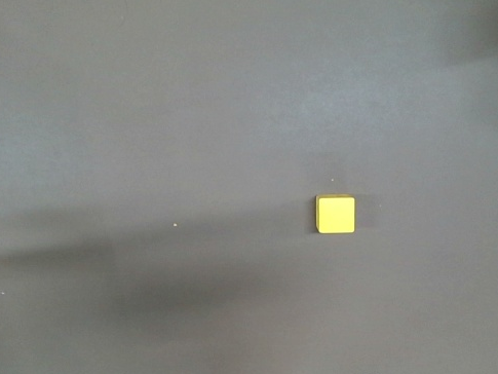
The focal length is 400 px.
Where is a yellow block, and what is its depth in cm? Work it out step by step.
Location: (337, 214)
Edge pixels: (315, 214), (355, 214)
Apparent size = 355 - 315 = 40 px
Actual size ~ 5.5 cm
Depth = focal length * actual size / apparent size = 400 * 5.5 / 40 = 55.0 cm
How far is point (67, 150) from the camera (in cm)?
59.0
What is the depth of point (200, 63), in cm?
55.7
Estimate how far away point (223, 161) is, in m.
0.586
